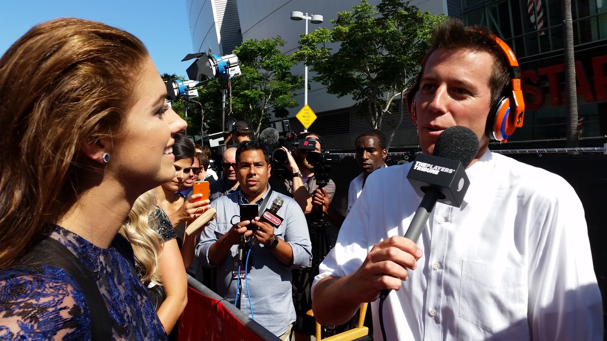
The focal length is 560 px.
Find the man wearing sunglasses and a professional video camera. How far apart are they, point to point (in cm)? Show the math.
Man wearing sunglasses: pixel (226, 177), depth: about 382.6 cm
Professional video camera: pixel (283, 140), depth: about 361.7 cm
Gap across the image: about 46.8 cm
Depth gap = 382.6 - 361.7 = 20.9 cm
Total distance = sqrt(gap across the image^2 + depth gap^2) = sqrt(46.8^2 + 20.9^2) = 51.3 cm
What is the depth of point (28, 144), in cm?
139.4
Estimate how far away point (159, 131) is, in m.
1.532
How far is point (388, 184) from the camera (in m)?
1.745
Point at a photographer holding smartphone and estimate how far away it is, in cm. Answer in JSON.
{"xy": [257, 245], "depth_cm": 260.3}
